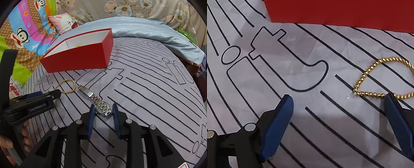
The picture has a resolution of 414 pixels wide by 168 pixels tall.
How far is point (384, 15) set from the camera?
0.125 metres

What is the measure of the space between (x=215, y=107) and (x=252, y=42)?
0.268 ft

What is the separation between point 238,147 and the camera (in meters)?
0.069

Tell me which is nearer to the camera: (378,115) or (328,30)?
(378,115)

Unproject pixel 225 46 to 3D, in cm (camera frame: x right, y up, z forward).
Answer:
(-10.5, 3.9, 16.5)

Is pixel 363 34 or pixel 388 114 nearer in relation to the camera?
pixel 388 114

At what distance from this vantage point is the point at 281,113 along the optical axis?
0.102 m

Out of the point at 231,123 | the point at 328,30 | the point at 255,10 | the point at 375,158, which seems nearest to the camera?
the point at 375,158

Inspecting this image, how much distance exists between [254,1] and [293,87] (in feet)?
0.495

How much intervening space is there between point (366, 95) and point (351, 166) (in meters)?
0.060

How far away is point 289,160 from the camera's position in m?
0.112

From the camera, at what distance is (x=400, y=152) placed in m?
0.101

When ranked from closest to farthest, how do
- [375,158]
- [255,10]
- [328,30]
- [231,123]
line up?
[375,158]
[231,123]
[328,30]
[255,10]

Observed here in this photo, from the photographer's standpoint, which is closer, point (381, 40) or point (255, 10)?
point (381, 40)

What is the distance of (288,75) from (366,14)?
0.307 ft

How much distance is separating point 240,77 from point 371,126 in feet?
0.420

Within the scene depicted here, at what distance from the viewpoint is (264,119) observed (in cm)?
9.2

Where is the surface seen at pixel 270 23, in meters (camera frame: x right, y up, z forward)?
(-0.050, 0.069, 0.171)

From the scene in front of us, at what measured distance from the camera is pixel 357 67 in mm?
133

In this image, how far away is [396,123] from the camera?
8.7 cm

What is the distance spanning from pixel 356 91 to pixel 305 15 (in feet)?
0.306

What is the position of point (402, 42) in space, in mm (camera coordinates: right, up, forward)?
(94, 41, 135)

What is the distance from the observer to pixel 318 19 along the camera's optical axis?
0.152 metres
